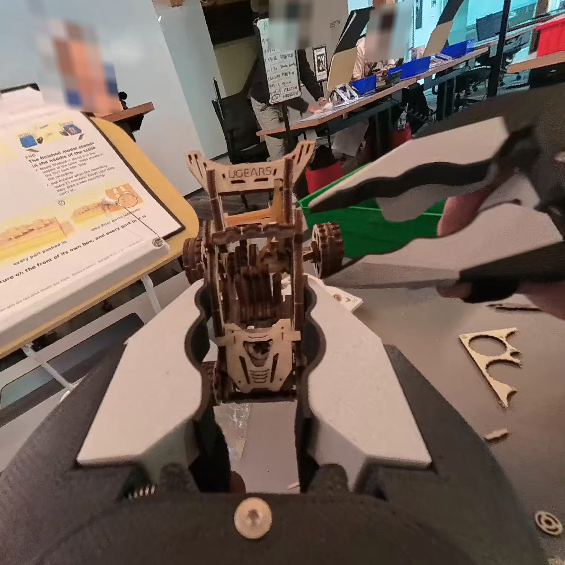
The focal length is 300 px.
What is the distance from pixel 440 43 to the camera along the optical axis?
3.13m

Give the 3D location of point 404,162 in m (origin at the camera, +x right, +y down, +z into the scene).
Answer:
(0.064, -0.063, 0.176)

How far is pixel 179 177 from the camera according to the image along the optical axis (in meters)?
4.58

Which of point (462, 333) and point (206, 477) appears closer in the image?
point (206, 477)

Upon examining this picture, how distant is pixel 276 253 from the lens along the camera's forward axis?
0.456 ft

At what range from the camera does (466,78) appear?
3.86m

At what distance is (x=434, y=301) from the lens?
41.1 centimetres

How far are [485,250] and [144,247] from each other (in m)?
0.30

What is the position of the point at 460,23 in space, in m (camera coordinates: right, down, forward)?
(2.575, -3.757, 5.092)

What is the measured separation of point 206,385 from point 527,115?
198mm

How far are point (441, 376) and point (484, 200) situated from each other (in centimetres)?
19.0

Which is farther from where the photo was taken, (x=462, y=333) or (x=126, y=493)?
(x=462, y=333)

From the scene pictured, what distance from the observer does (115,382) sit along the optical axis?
7.3cm

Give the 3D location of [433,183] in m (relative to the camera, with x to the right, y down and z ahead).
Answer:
(0.083, -0.053, 0.183)

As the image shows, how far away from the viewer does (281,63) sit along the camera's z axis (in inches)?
63.14

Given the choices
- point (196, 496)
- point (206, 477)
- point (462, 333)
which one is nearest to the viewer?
point (196, 496)

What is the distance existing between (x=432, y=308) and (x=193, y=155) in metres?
0.36

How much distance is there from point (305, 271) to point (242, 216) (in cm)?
41.5

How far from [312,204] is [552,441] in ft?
0.86

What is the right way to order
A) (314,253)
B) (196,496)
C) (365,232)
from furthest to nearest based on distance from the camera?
(365,232), (314,253), (196,496)

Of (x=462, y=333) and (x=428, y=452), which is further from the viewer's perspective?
(x=462, y=333)

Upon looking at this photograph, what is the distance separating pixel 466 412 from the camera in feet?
0.90

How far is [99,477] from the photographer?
0.05 metres
